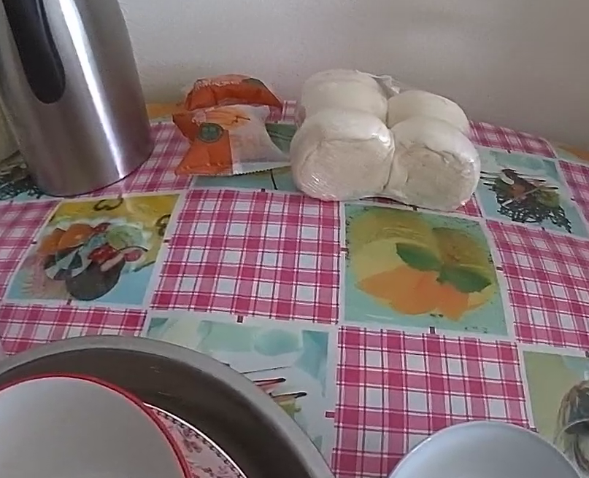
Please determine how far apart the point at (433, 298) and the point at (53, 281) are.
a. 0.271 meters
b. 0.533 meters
a.
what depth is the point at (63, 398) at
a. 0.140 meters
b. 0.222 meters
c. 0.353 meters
a.
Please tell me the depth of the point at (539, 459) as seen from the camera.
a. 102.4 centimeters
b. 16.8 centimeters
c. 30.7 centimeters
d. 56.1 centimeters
b.
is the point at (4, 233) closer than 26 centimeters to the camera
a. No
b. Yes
a.
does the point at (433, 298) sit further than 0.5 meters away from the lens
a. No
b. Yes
a.
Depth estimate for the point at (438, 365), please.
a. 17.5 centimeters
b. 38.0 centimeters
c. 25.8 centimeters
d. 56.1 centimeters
c.
